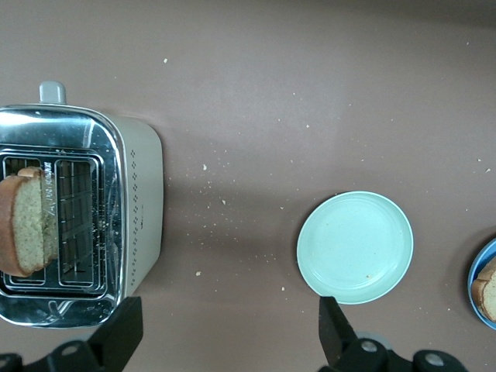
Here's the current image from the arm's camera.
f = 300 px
What forward distance along the gripper's axis separates the fingertips from the plate at (355, 240)?
Answer: 35 centimeters
The slice at (28, 243) — how far ahead of the fingertips along the approach axis?
Answer: 13 centimeters
Looking at the image, does the toaster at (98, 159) sit to the right of the end effector?
Answer: no
Figure out whether the slice at (28, 243) lies left or right of the hand.
Answer: left
Robot self-check: advance 30 centimeters in gripper direction; still short of the toaster?
Answer: no
Would you need to slide right to line up with the plate at (355, 240)?
Answer: yes
